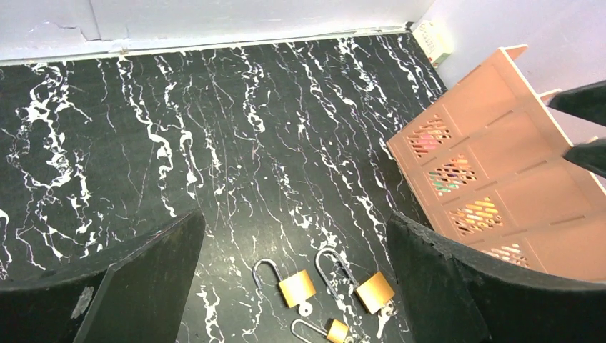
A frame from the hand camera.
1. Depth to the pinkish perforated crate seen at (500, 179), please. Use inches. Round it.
18 in.
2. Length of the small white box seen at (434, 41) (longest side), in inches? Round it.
5 in.
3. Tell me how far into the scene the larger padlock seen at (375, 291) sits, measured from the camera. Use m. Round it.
0.50 m.
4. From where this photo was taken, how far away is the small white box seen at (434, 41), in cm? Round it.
81 cm.
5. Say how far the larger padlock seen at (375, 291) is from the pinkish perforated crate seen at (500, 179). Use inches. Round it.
10 in.
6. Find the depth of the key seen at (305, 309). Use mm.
466 mm.
